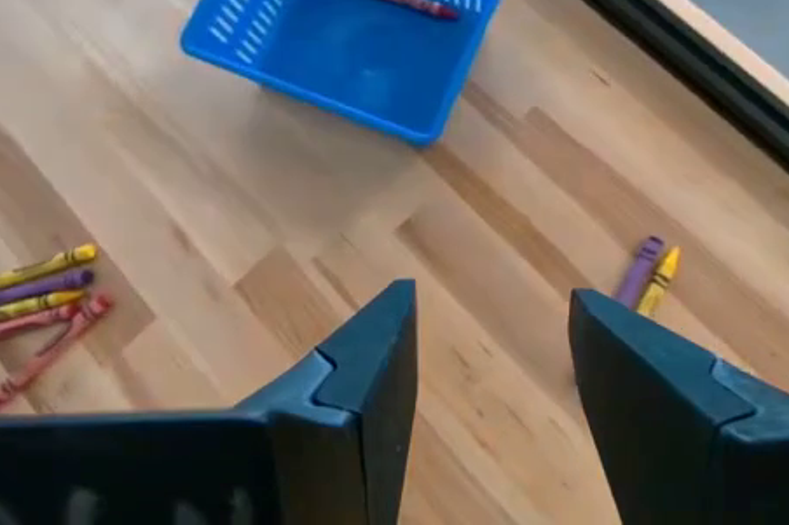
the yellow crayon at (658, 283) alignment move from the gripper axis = 101 mm right / 89 mm down
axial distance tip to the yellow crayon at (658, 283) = 180 mm
